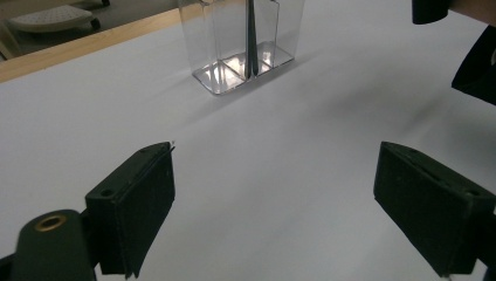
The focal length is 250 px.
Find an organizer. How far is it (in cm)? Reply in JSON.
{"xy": [241, 32], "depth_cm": 24.7}
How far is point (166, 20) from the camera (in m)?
0.44
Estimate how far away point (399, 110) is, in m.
0.27
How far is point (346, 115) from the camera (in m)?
0.27
